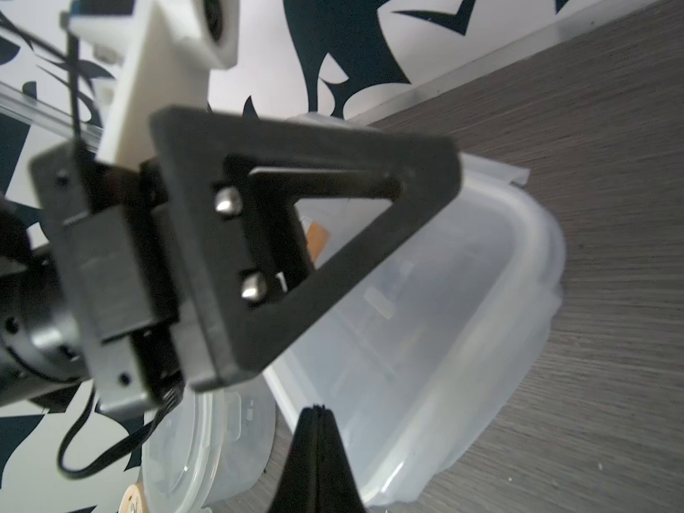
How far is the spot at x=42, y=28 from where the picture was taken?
0.314 m.
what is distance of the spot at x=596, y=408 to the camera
0.160 m.
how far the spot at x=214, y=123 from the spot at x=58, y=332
0.083 m.
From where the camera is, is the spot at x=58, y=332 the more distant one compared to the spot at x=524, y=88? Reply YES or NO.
NO.
